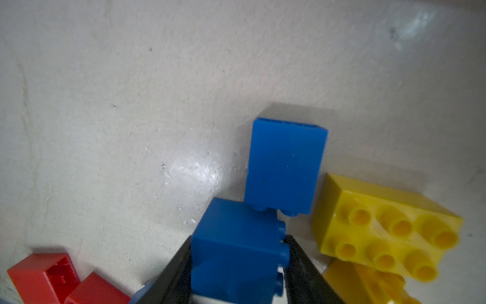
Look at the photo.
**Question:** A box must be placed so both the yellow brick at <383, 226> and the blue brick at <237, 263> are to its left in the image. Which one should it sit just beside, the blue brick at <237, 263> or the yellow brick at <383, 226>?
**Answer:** the yellow brick

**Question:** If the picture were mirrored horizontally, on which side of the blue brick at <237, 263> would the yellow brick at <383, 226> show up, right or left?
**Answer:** left

